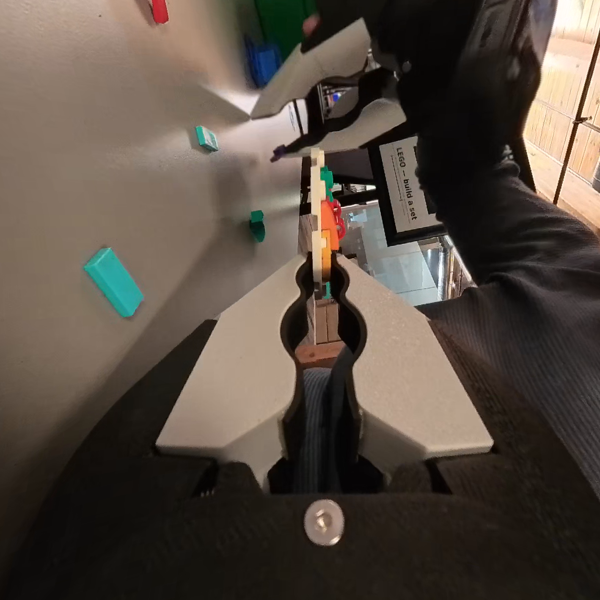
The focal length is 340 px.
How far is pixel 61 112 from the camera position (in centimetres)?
8.3

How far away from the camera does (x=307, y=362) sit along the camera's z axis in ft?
8.126

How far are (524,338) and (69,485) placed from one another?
0.323 metres

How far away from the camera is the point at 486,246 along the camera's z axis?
0.393 meters

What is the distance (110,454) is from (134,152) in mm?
86

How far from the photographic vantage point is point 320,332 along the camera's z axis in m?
4.129

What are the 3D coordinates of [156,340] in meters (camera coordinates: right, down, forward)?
(-0.041, 0.012, 0.105)

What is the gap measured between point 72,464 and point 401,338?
7.3cm

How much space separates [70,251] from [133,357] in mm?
30

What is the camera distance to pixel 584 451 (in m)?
0.209

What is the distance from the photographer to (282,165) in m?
0.359

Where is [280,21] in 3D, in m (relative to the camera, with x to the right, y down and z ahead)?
(-0.018, -0.301, 0.362)

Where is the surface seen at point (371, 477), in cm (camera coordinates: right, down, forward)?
(4.4, 10.6, 20.5)

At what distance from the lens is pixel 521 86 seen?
0.129 m

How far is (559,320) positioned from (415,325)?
0.278 meters

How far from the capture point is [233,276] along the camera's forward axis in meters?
0.174

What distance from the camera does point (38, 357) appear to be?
0.069m

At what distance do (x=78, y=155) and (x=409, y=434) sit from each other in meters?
0.098
